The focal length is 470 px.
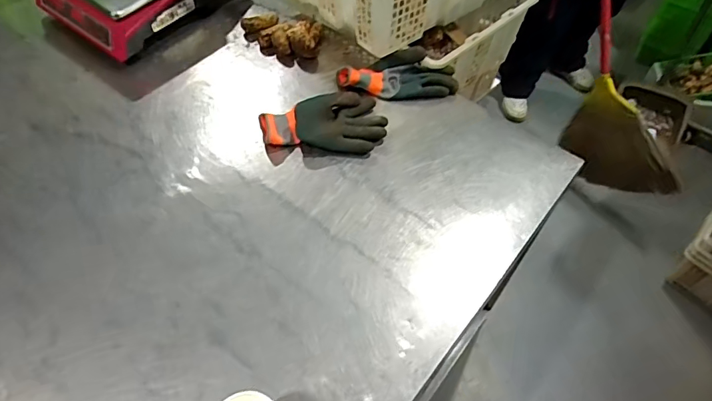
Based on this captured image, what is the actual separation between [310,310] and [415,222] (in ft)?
0.651

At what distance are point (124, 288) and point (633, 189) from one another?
4.247ft

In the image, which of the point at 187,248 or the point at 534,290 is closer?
the point at 187,248

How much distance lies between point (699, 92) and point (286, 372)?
5.091 ft

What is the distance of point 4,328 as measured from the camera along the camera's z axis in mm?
595

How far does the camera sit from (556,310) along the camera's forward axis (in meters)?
1.278

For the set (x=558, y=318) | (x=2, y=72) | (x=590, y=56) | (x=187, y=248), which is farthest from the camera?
(x=590, y=56)

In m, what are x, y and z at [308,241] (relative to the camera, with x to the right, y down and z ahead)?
(-0.067, 0.058, 0.666)

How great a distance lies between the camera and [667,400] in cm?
112.5

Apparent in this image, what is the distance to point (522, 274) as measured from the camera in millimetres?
1317

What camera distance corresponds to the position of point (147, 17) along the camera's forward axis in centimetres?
86.8

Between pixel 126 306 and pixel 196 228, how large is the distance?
5.32 inches

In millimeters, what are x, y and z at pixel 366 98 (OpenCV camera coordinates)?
(17, -172, 795)

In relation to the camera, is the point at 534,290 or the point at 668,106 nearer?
the point at 534,290

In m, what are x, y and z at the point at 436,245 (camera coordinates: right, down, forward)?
(0.114, 0.064, 0.668)

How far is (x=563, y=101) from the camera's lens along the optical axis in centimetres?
166.9

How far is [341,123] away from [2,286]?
0.522 metres

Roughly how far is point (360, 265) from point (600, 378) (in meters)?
0.901

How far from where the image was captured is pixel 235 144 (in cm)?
77.7

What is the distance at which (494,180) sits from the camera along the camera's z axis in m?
0.720

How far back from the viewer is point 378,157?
0.752 m

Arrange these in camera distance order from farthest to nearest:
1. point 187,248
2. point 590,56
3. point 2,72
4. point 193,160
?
point 590,56 → point 2,72 → point 193,160 → point 187,248

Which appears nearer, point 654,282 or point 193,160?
point 193,160
